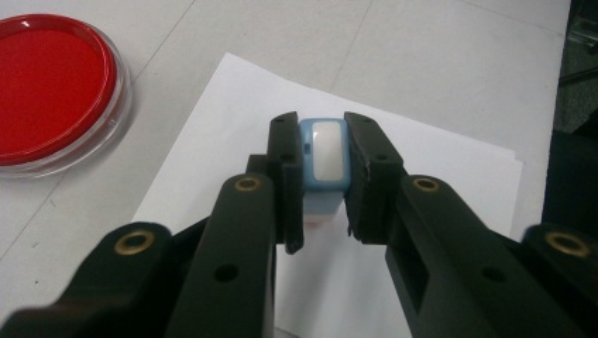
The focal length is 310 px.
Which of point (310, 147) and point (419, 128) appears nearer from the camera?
point (310, 147)

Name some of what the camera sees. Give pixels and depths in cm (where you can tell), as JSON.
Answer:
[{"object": "light-blue stamp", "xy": [325, 158], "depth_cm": 10.1}, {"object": "white paper sheet", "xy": [425, 169]}]

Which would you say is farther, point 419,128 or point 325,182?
point 419,128

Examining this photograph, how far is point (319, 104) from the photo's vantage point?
14.8cm

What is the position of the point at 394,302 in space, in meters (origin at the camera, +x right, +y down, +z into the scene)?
(0.036, 0.051, 0.116)

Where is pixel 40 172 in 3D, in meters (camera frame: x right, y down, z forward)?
(-0.111, 0.001, 0.130)

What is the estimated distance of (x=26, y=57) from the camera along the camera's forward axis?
0.138 m

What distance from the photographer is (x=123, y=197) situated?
0.131 metres

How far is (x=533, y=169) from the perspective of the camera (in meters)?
0.142

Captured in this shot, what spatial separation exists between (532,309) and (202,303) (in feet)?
0.168

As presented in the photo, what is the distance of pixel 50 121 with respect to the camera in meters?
0.127

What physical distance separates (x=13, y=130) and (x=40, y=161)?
1.8cm

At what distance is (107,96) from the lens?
0.133 meters

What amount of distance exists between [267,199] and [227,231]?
14mm

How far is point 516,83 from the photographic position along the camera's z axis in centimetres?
15.9

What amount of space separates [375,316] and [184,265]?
0.078 meters

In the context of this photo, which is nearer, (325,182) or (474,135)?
(325,182)

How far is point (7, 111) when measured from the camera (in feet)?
0.421
